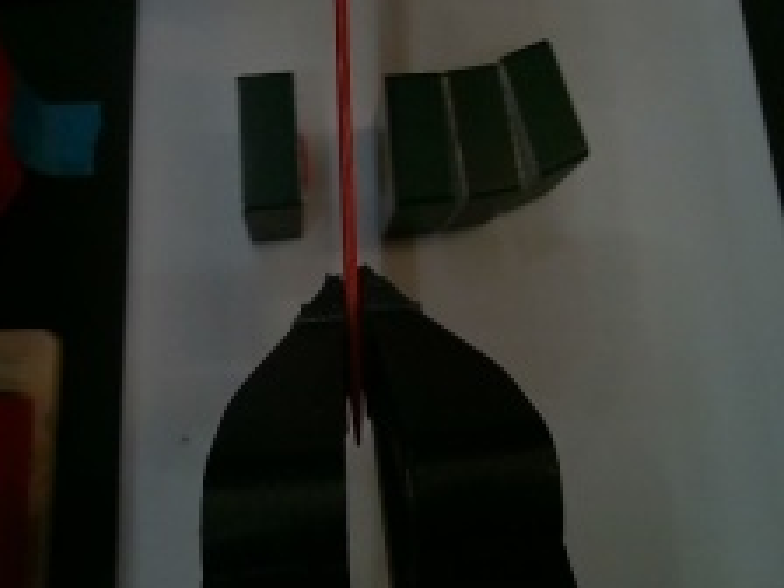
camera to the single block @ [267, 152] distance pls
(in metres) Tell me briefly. Along the camera's viewing axis, the single block @ [267, 152] is 0.174 metres out.
